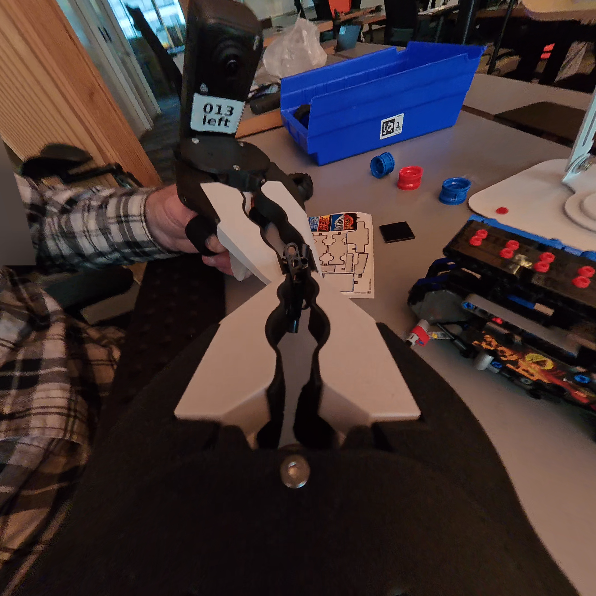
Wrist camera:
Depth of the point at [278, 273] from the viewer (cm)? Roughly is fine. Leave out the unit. 16
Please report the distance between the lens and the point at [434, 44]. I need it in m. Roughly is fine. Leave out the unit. 0.46
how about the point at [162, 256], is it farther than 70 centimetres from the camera no
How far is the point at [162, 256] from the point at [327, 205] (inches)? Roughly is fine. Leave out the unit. 9
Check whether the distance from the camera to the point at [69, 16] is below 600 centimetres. yes
